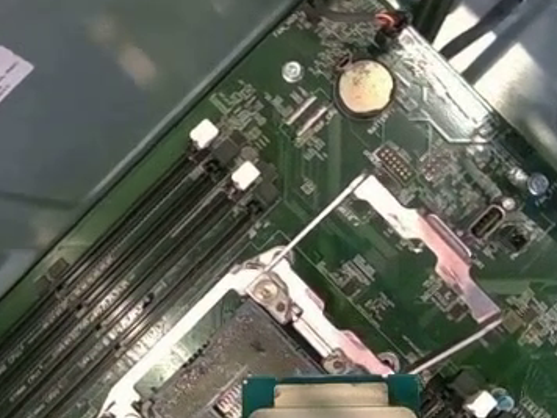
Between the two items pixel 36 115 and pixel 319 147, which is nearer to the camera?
pixel 36 115

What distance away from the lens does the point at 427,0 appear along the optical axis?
242mm

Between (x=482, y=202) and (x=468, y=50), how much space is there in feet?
0.207

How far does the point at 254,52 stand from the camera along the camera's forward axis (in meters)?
0.235

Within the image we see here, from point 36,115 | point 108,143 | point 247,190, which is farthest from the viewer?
point 247,190

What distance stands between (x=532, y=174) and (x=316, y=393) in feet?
0.417

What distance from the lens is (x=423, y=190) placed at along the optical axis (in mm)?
231

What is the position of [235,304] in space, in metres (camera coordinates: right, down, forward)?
(-0.016, 0.035, 0.229)

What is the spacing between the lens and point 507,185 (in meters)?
0.230

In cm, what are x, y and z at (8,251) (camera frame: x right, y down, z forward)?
(-9.1, 1.4, 21.0)

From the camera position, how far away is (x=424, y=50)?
234mm

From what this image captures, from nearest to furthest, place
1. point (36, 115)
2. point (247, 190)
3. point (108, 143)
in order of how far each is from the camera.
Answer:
point (36, 115) < point (108, 143) < point (247, 190)

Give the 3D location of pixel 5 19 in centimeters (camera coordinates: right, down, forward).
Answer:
(-4.8, -3.4, 11.2)

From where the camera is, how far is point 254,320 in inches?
8.91

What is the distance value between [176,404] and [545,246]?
14.9 cm

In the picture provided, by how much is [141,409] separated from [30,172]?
100mm

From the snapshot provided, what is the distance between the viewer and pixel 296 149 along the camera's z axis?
233mm

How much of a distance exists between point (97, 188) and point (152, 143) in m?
0.026

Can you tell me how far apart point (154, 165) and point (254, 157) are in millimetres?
38

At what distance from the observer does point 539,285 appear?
22.8 centimetres

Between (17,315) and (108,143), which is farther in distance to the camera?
(17,315)

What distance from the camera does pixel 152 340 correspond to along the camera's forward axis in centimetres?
23.0

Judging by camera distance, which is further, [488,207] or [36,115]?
[488,207]
